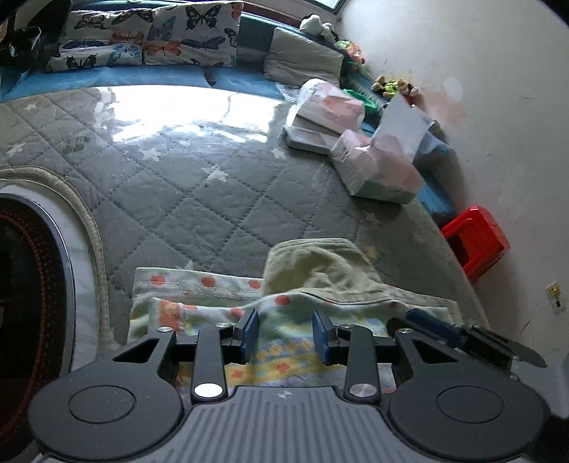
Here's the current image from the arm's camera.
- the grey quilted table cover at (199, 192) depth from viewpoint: 9.2 in
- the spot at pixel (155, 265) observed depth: 7.0 in
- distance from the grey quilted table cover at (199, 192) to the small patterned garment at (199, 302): 4.4 in
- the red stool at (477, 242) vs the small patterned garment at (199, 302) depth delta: 35.9 in
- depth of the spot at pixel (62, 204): 6.5 in
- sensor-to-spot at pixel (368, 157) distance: 12.1 in
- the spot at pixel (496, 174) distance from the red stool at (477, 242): 21.1 in
